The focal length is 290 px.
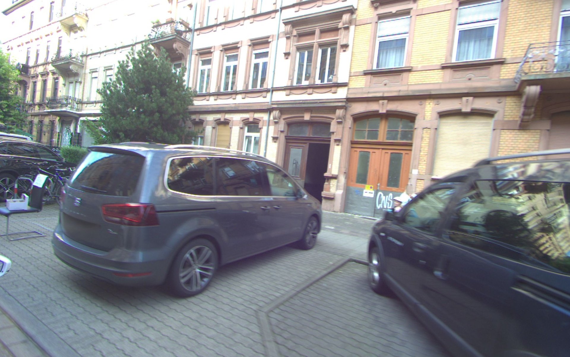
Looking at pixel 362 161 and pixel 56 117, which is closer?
pixel 362 161

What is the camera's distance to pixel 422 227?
3368 millimetres

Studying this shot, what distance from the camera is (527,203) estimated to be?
1666 millimetres

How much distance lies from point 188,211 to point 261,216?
4.17ft

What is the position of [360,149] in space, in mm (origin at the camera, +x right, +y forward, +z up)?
(3013, 11834, 1443)

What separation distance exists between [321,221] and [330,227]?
8.58ft

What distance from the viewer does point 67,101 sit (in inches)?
971

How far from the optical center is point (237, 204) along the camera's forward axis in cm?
377

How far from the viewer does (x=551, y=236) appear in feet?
5.35

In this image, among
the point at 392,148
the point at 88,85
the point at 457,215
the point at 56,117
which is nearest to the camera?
the point at 457,215

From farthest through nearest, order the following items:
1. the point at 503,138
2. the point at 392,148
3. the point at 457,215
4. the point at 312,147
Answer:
1. the point at 312,147
2. the point at 392,148
3. the point at 503,138
4. the point at 457,215

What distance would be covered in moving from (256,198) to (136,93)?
483 inches

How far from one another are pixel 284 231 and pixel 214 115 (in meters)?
12.4

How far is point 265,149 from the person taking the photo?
45.4 ft

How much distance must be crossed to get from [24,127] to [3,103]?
7.04 meters

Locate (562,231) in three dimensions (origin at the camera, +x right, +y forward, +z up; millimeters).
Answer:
(1517, 1607, -239)

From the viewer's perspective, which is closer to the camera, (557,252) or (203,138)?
(557,252)

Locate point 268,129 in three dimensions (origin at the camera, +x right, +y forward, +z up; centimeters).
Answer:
(-84, 1380, 258)

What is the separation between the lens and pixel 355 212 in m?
11.8

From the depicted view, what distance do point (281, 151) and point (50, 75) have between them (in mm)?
26562

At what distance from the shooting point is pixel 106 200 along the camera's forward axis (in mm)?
2900

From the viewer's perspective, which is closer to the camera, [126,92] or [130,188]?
[130,188]

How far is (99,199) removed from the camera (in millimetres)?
2926
